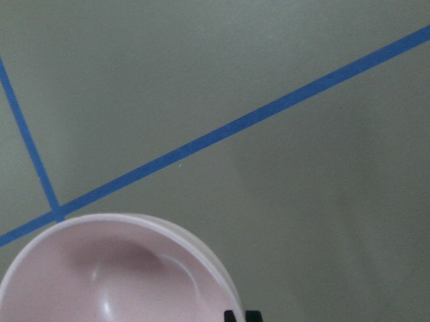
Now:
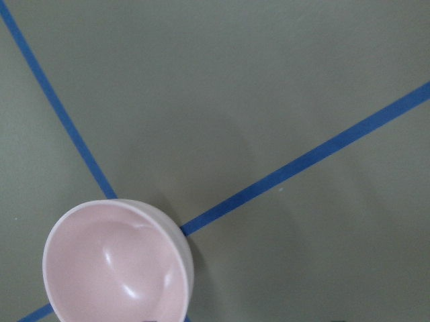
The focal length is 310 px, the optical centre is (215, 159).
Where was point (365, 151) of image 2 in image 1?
[212, 157]
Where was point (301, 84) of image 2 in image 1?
[172, 94]
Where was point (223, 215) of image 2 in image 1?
[97, 197]
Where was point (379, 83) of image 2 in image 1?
[229, 102]
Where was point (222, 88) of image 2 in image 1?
[112, 88]
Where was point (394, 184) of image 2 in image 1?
[230, 188]
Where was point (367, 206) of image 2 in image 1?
[209, 204]
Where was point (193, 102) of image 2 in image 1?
[89, 97]
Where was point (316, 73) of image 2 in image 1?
[184, 87]
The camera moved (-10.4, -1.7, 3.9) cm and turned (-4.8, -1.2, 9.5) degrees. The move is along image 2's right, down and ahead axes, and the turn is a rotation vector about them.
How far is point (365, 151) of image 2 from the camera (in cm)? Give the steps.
Match in image 1: (212, 157)
Lens distortion: small
With the camera's turn undone = (212, 157) rotated by (4.8, 1.2, -9.5) degrees = (216, 131)
Shift in x = 216 − 365 = -149 px
Pixels from centre = 216 − 215 = 1 px
Depth = (focal length × move right − pixels from centre × move ahead) / shift = (310 × (-10.4) − 1 × 3.9) / (-149) = (-3224 − 3.9) / (-149) = -3227.9 / (-149) = 21.7 cm
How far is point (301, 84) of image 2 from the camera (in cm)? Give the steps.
Match in image 1: (172, 94)
Lens distortion: small
With the camera's turn undone = (172, 94) rotated by (4.8, 1.2, -9.5) degrees = (165, 74)
Shift in x = 165 − 301 = -136 px
Pixels from centre = 165 − 215 = -50 px
Depth = (focal length × move right − pixels from centre × move ahead) / shift = (310 × (-10.4) − (-50) × 3.9) / (-136) = (-3224 − (-195)) / (-136) = -3029 / (-136) = 22.3 cm
